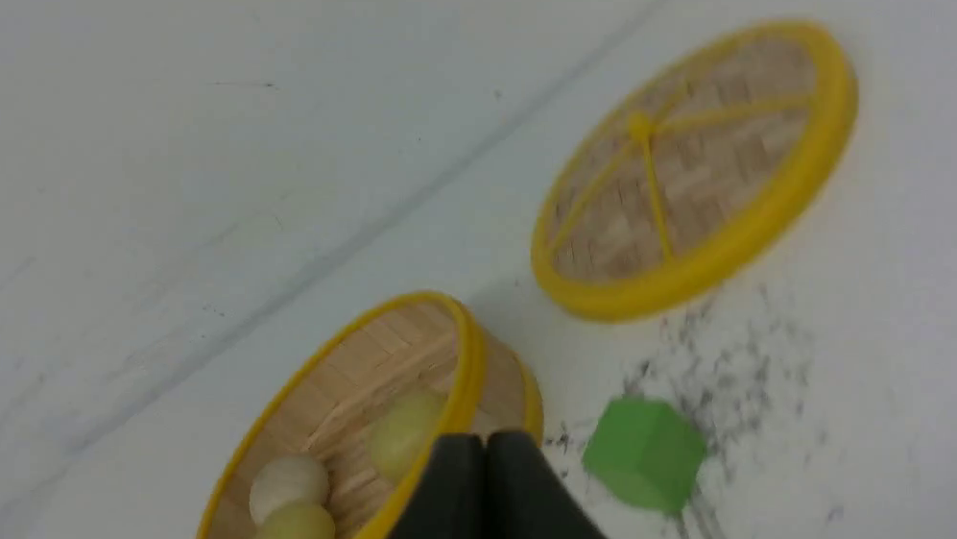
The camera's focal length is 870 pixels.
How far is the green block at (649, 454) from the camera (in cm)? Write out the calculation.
Physical size ≈ 4.7 cm
Endpoints: (596, 428), (696, 478)
Size in the image = √((696 − 596)² + (478 − 428)²) = 112 px
Distance from the camera = focal length × physical size / size in the image = 870 × 4.7 / 112 = 36.5 cm
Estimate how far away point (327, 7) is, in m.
0.765
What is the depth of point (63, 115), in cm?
81.7
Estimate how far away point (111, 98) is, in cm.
80.9
